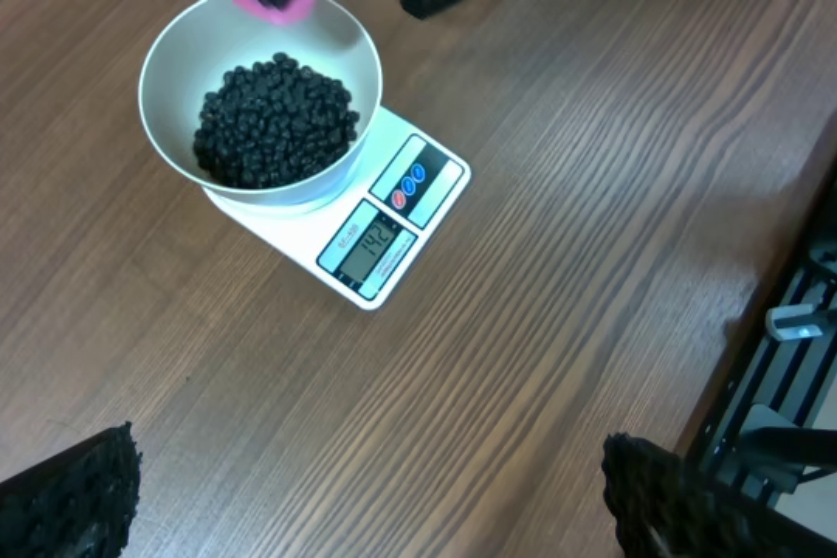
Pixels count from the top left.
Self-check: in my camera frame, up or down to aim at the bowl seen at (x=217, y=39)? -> up
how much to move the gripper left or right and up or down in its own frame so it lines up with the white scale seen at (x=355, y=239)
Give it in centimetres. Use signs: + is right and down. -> -2.3, 7.6
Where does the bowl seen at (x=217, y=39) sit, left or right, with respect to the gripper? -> left
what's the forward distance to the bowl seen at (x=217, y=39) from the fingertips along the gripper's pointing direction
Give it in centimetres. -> 35.8
